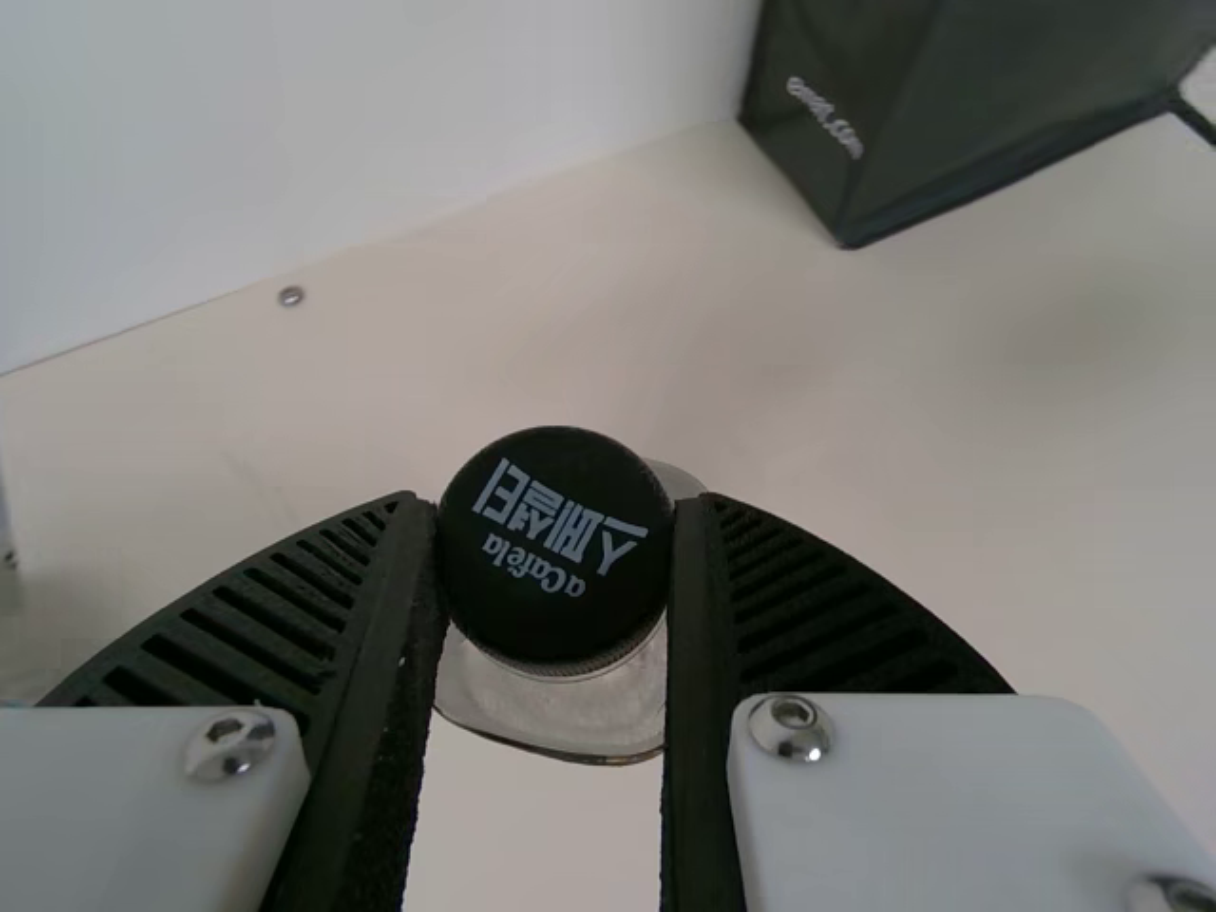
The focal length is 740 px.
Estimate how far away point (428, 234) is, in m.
0.46
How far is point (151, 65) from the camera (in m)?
0.32
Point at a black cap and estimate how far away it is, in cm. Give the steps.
Position in the image: (555, 517)
Opposite edges: (554, 428), (554, 673)
Size in pixels = 673 − 428 = 245 px
Real size ≈ 3.9 cm
Distance from the camera = focal length × real size ÷ size in pixels = 740 × 3.9 ÷ 245 = 11.8 cm
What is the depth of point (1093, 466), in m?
0.40
